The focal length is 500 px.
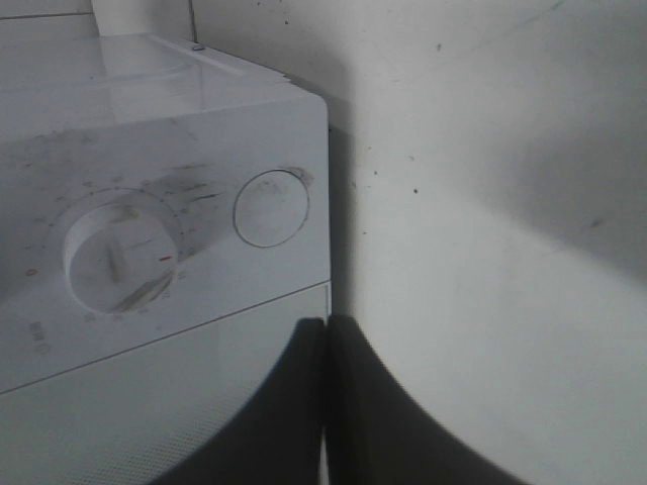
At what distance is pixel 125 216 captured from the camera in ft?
0.570

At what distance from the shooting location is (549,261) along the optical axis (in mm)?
145

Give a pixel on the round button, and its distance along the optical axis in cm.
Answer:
[270, 208], 21.3 cm

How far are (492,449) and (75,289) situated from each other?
6.23 inches

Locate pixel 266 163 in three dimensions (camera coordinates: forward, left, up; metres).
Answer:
(0.206, 0.023, 0.024)

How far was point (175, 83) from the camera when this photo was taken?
23.3 centimetres

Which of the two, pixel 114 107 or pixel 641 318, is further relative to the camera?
pixel 114 107

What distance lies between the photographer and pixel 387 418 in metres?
0.076

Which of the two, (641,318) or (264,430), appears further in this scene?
(641,318)

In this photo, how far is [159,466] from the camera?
23.4 centimetres

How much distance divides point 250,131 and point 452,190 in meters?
0.081

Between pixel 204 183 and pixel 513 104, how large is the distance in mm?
114

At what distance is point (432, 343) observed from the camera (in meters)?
0.207

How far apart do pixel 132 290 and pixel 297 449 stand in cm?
12.9

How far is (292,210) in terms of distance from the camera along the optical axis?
21.9 centimetres

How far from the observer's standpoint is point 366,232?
0.777ft

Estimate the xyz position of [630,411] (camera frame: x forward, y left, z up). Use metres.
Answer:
(0.132, -0.080, -0.049)

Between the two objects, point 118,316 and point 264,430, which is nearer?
point 264,430
